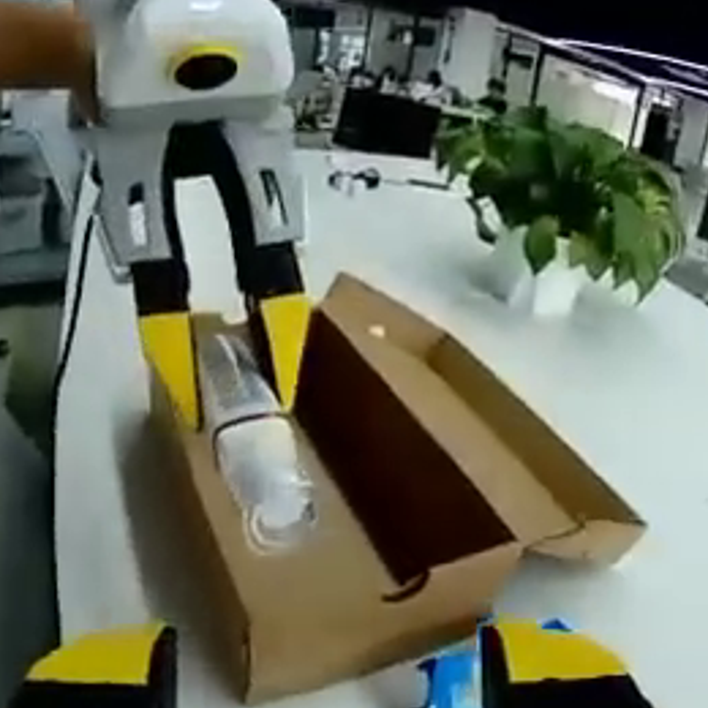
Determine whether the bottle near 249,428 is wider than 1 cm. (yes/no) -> yes
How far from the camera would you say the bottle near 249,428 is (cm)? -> 19.8 cm
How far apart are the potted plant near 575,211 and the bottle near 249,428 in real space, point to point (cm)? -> 63.6 cm
